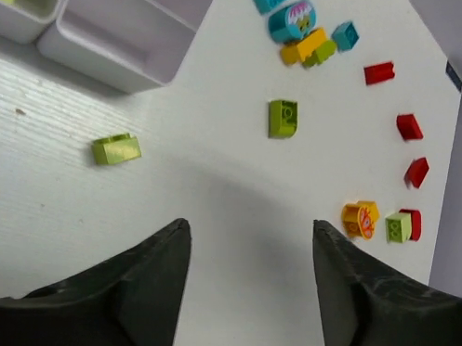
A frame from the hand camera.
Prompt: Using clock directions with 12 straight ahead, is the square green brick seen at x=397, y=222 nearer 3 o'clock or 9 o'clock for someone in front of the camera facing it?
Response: 9 o'clock

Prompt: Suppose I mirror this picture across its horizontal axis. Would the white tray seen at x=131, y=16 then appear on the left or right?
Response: left

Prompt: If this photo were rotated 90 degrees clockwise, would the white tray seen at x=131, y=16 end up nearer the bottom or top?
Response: top

